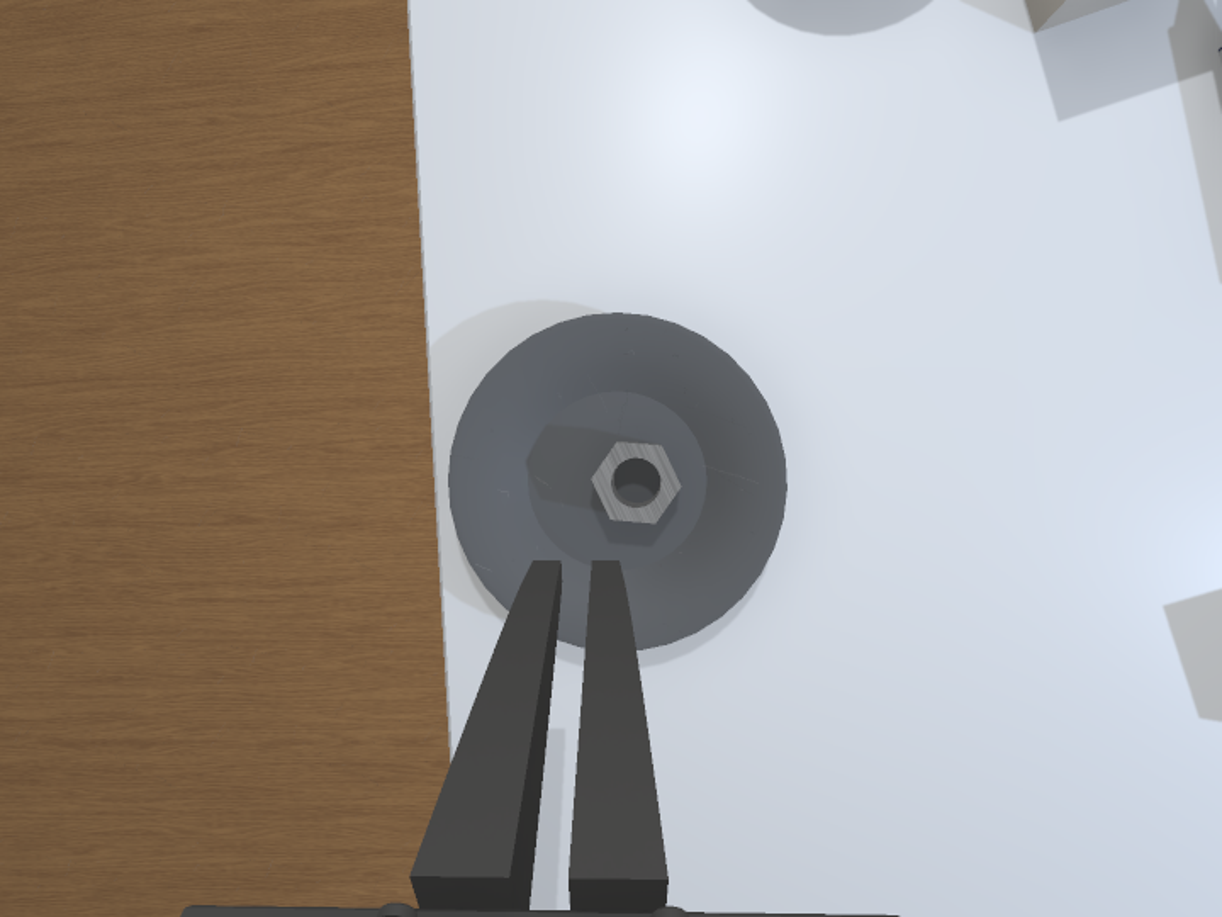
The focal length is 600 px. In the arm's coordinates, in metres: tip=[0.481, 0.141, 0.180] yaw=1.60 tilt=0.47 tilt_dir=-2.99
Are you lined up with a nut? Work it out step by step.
Nut: pixel (628, 510)
Where the gripper would land: (609, 512)
Offset right in the picture ≈ 0.009 m
Offset up in the picture ≈ 0.003 m
Picture right, in the arm's axes = (cos(yaw), sin(yaw)) = (cos(1.60), sin(1.60)) = (-0.029, 1.000)
Picture up, in the arm's axes = (-sin(yaw), cos(yaw)) = (-1.000, -0.029)
Move = offset right × picture right + offset up × picture up = 0.009 × (-0.029, 1.000) + 0.003 × (-1.000, -0.029) = (-0.003, 0.009) m
New position = tip + move = (0.481, 0.141) + (-0.003, 0.009) = (0.478, 0.150) m
Length of the move = √((-0.003)² + 0.009²) = 0.009 m
Lined up (within 0.02 m)? 0.009 < 0.02, so yes
